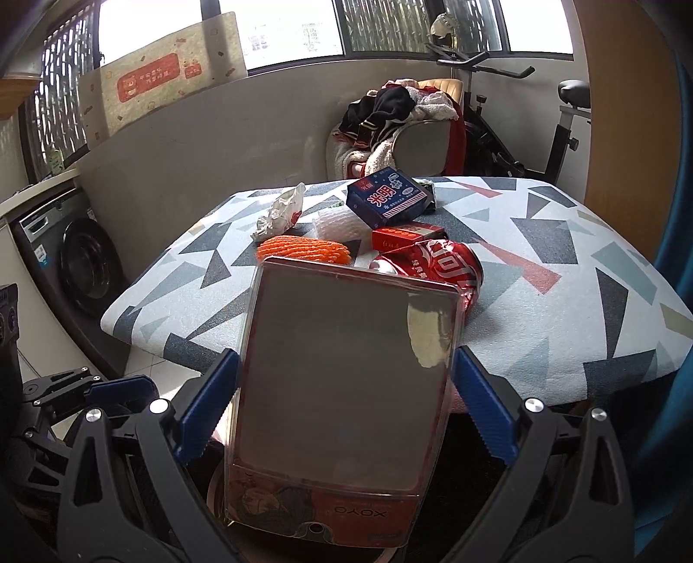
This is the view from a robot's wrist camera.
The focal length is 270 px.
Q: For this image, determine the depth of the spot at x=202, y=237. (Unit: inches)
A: 21.0
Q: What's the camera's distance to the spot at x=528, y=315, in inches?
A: 8.6
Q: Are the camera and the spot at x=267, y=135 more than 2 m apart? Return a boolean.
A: False
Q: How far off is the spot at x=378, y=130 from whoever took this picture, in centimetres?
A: 96.0
